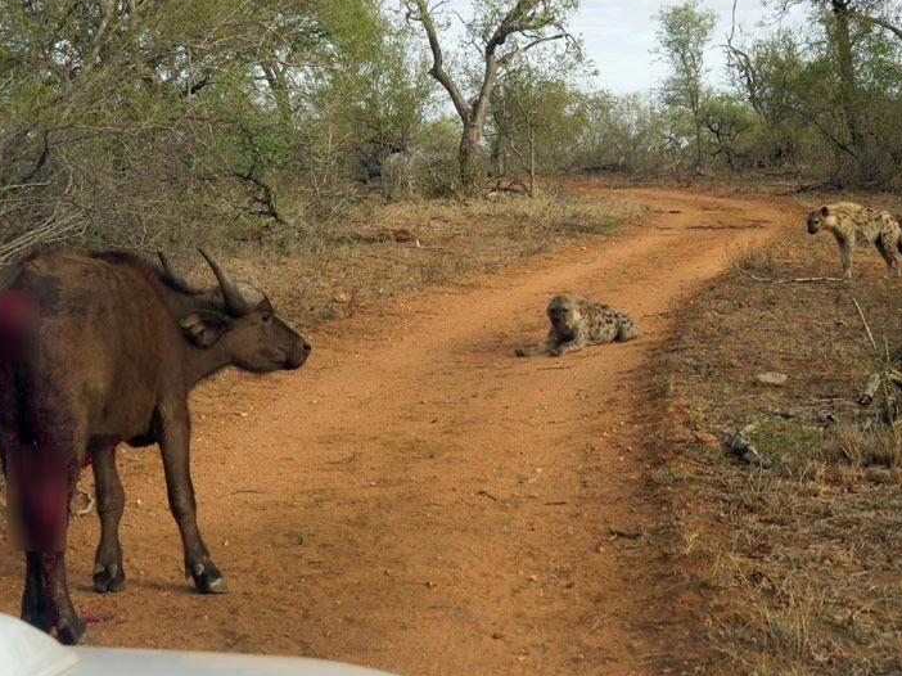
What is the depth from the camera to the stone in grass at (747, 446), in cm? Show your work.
Edges: (749, 423), (763, 468)
Actual size parallel to the image plane ≈ 27.0 cm
Size in the image = sqrt((763 - 749)^2 + (468 - 423)^2) = 47 px
Focal length ≈ 1240 px
Depth = focal length * actual size / size in the image = 1240 * 27.0 / 47 = 712.3 cm
